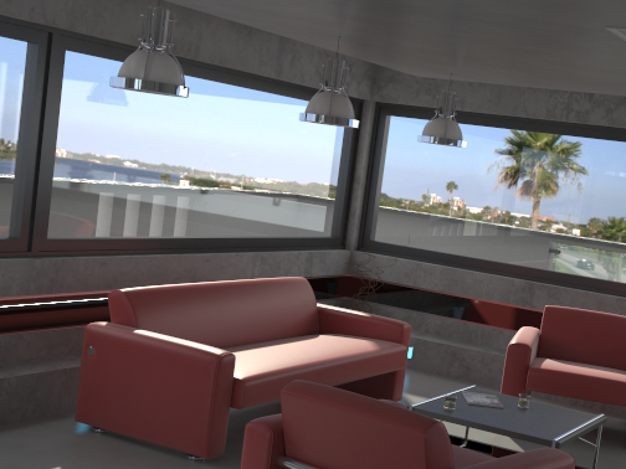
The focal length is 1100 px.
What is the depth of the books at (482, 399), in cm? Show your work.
Edges: (463, 397), (500, 401)
True size ≈ 24.4 cm
Size in pixels = √((500 − 463)² + (401 − 397)²) = 37 px
Depth = focal length × true size ÷ size in pixels = 1100 × 24.4 ÷ 37 = 725.4 cm
